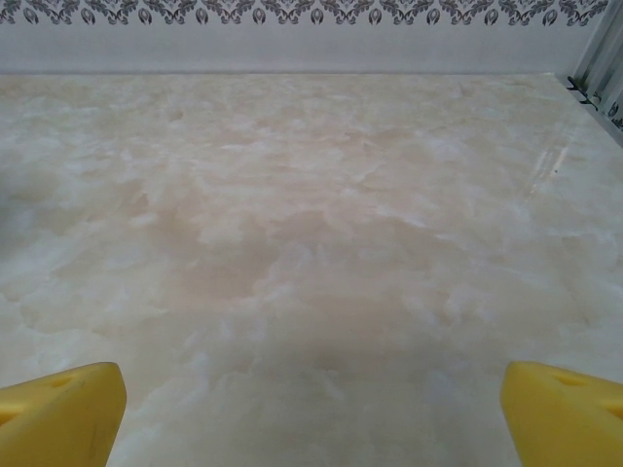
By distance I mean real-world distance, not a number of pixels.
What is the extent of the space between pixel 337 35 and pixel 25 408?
42.6 cm

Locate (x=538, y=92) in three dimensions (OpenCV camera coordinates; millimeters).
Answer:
(220, -141, 368)

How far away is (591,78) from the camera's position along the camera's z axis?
411mm

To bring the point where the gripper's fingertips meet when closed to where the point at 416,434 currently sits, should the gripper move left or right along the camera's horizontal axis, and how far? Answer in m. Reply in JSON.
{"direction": "right", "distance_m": 0.044}

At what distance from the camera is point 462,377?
0.585 feet

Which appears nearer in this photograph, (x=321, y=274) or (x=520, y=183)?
(x=321, y=274)

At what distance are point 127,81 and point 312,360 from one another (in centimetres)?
35.1

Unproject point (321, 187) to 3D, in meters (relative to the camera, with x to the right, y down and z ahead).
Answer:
(0.007, -0.036, 0.272)

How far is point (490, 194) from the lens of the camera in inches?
10.48

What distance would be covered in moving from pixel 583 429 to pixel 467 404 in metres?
0.113

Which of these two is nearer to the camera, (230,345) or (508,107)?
(230,345)

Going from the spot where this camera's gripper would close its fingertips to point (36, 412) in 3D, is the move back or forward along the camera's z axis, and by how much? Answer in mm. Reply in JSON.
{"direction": "back", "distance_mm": 25}

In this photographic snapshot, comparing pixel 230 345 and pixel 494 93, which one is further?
pixel 494 93

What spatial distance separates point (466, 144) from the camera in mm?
308

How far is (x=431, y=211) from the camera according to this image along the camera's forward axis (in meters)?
0.255

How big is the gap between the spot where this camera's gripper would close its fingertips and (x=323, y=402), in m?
0.087

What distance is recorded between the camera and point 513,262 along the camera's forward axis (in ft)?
0.740

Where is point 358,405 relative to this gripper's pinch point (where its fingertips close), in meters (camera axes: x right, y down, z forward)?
(0.020, 0.039, 0.077)

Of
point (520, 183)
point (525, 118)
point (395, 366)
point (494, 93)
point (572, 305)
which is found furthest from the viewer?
point (494, 93)

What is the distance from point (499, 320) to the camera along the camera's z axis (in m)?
0.199

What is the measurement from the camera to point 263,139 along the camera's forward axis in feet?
1.027

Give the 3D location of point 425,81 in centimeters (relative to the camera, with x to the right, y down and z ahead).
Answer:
(11.5, -15.7, 38.3)

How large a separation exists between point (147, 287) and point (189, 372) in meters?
0.059

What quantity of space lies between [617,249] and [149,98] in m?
0.390

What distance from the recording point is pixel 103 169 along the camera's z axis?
0.939ft

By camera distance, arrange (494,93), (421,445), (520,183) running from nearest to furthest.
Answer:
(421,445) → (520,183) → (494,93)

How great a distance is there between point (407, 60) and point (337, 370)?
0.369 m
